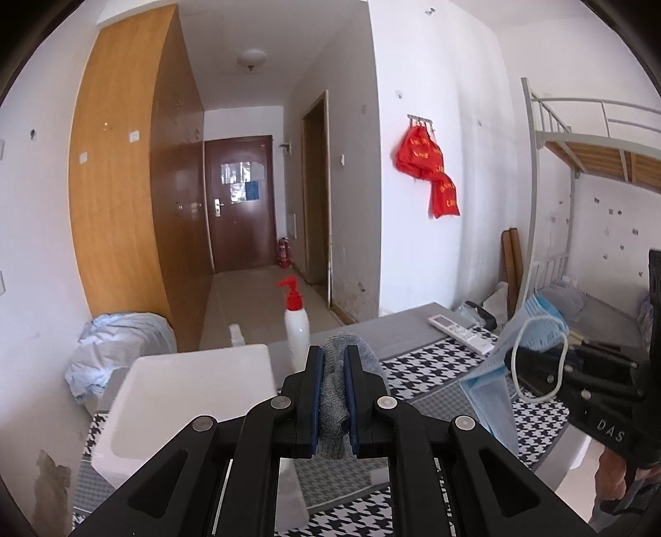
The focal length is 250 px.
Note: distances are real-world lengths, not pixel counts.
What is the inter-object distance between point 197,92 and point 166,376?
3277 mm

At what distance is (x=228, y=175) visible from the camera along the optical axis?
3.238m

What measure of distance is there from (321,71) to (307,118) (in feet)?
2.042

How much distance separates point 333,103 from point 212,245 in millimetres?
2693

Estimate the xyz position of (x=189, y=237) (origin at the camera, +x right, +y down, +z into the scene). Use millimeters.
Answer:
(-1293, -452, 2005)

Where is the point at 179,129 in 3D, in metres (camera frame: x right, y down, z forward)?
(-1.238, -1.279, 1.480)

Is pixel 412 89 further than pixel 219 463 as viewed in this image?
Yes

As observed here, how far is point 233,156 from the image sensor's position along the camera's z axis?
316.6 centimetres

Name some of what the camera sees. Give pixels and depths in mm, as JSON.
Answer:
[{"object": "grey cloth", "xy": [333, 399], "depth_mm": 92}]

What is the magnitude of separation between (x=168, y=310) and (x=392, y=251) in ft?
4.519

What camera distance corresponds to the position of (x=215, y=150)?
9.938 feet

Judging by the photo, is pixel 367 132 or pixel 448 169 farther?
pixel 448 169

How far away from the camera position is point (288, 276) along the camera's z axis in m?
3.415

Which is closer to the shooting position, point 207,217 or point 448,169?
point 448,169

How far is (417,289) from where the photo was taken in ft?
5.580

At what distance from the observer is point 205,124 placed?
282.0 centimetres

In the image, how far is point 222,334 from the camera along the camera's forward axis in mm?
2030

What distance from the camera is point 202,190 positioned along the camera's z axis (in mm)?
3011
